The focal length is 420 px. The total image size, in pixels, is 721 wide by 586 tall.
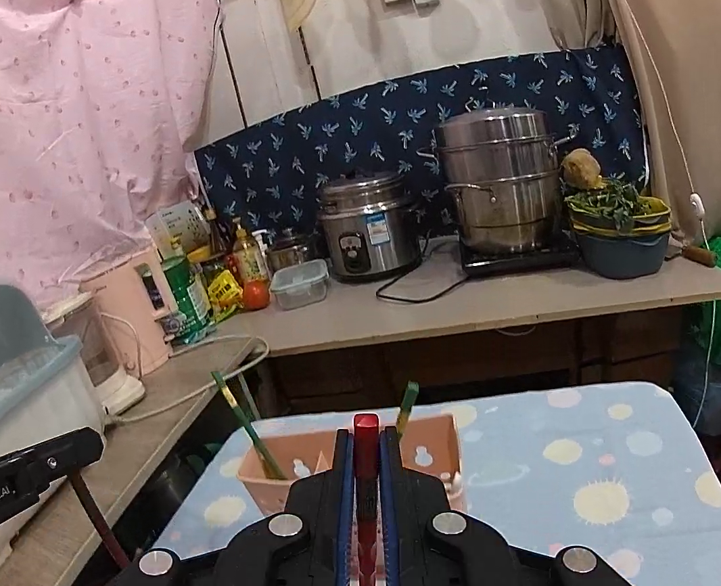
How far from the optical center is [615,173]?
1.00 m

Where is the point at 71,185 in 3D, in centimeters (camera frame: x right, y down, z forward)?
(-69.9, -28.3, 82.0)

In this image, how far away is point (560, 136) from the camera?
3.563 feet

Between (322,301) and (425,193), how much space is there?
0.51 m

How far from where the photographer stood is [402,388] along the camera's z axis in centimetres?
94.1

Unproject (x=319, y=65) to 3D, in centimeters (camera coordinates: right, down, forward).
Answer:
(-13.9, -77.5, 126.8)

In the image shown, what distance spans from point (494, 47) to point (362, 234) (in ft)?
2.60

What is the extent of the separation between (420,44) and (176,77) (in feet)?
2.60

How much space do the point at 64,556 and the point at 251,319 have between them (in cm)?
75.8

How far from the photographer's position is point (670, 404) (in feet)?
1.41

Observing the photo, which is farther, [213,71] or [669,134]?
[213,71]

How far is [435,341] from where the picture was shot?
0.86m

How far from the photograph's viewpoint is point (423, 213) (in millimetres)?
1316

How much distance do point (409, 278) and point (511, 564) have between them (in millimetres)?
995

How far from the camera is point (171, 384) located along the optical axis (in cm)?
72.9

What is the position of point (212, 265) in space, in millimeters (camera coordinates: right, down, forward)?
(-434, -87, 1177)

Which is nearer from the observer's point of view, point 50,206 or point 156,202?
point 50,206

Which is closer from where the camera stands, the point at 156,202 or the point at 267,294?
the point at 267,294

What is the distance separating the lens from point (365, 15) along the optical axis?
3.861 ft

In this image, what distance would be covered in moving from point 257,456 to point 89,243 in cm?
83.4

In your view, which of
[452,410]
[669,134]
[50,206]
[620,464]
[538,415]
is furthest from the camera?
[669,134]

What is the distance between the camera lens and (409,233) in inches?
42.75

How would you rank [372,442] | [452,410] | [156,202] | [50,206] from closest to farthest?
[372,442] → [452,410] → [50,206] → [156,202]
